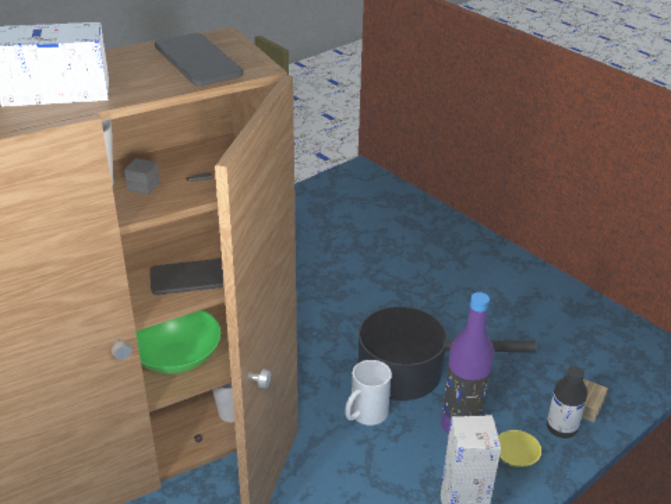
Which is farther from the spot the photo was taken from, the bowl at pixel x=179, y=342 or the spot at pixel x=10, y=404?
a. the bowl at pixel x=179, y=342 b. the spot at pixel x=10, y=404
a. the bowl at pixel x=179, y=342
Camera distance of the bottle at pixel x=469, y=366?
a. 10.3 feet b. 1.1 feet c. 2.3 feet d. 4.8 feet
d. 4.8 feet
Can you tell how far the phone at pixel x=186, y=277 is from the camera?
a. 10.9 feet b. 4.5 feet c. 7.0 feet
b. 4.5 feet
Relative to the box at pixel x=49, y=63, how far back does the spot at pixel x=154, y=489 sit?
a. 0.9 feet b. 1.3 feet
b. 1.3 feet
What distance separates the spot at pixel x=11, y=158 from the camera?
a. 1.9 feet b. 3.4 feet
b. 3.4 feet
Determine whether the spot at pixel x=180, y=450 is located at a distance greater than 7 feet from the camera.
a. Yes b. No
b. No
Quick one: depth of the spot at pixel x=642, y=500?
a. 2.7 feet b. 4.3 feet c. 1.7 feet d. 6.8 feet
d. 6.8 feet
